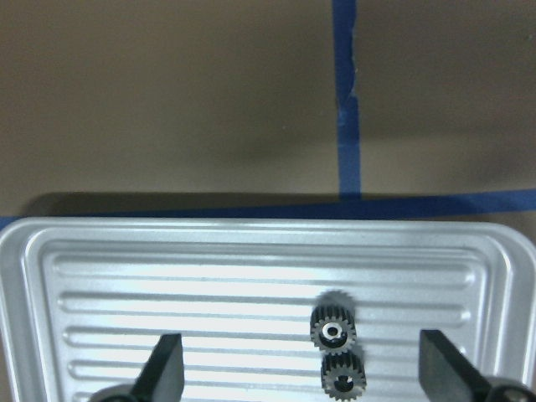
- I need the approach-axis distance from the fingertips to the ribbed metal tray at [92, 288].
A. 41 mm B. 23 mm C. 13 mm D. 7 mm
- A
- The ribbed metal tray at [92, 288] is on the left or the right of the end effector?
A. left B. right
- A
